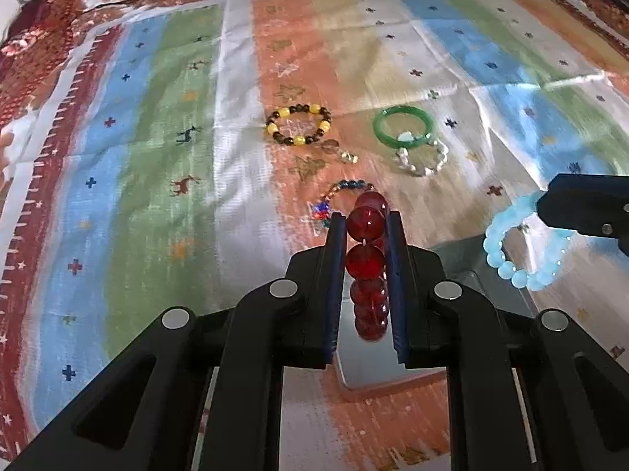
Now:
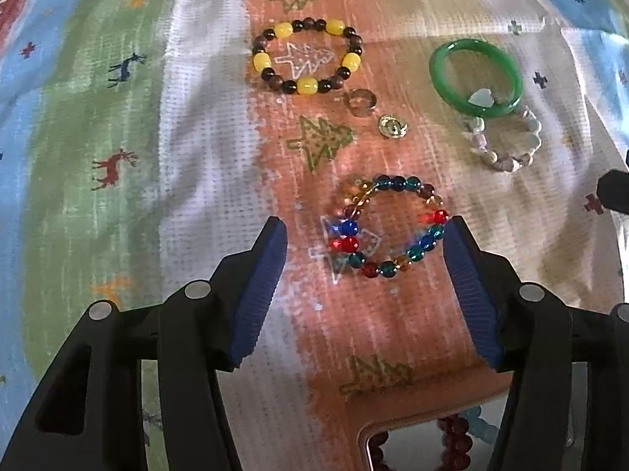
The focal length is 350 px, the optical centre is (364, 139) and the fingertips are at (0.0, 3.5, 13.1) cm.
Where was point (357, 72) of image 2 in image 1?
[328, 131]
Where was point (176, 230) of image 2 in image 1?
[225, 213]
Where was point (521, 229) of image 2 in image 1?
[435, 207]
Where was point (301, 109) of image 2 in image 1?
[296, 152]
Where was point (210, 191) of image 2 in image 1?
[245, 194]
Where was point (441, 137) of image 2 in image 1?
[379, 161]
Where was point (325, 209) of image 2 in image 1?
[310, 199]
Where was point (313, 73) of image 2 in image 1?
[302, 134]
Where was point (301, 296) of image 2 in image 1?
[296, 241]
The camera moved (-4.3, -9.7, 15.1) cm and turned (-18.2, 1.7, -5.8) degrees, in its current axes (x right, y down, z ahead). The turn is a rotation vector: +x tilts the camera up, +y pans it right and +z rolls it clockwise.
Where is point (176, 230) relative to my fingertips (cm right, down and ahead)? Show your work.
In image 1: (225, 213)
Lens distortion: large, but it mostly cancels out here
Without the rotation = (225, 213) rotated by (18.2, -1.7, 5.8) degrees = (213, 86)
Disparity in y = 86 − 230 = -144 px
Pixels from centre = 86 − 139 = -53 px
Depth = (focal length × move down − pixels from centre × move ahead) ÷ disparity = (350 × (-9.7) − (-53) × 15.1) ÷ (-144) = (-3395 − (-800.3)) ÷ (-144) = -2594.7 ÷ (-144) = 18.0 cm
Right of the camera ≈ -11.1 cm
Down from the camera ≈ 5.4 cm
Offset = (right, down, depth) − fingertips = (-11.1, 5.4, 18.0) − (0.0, 3.5, 13.1) = (-11.1, 1.9, 4.9) cm
Between the fingers? no
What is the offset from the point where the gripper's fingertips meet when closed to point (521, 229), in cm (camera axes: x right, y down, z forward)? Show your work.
In image 1: (435, 207)
Lens distortion: large, but it mostly cancels out here
Without the rotation = (435, 207) rotated by (18.2, -1.7, 5.8) degrees = (422, 101)
Disparity in y = 101 − 229 = -128 px
Pixels from centre = 101 − 139 = -38 px
Depth = (focal length × move down − pixels from centre × move ahead) ÷ disparity = (350 × (-9.7) − (-38) × 15.1) ÷ (-128) = (-3395 − (-573.8)) ÷ (-128) = -2821.2 ÷ (-128) = 22.0 cm
Right of the camera ≈ 10.9 cm
Down from the camera ≈ 6.2 cm
Offset = (right, down, depth) − fingertips = (10.9, 6.2, 22.0) − (0.0, 3.5, 13.1) = (10.9, 2.7, 8.9) cm
Between the fingers? no
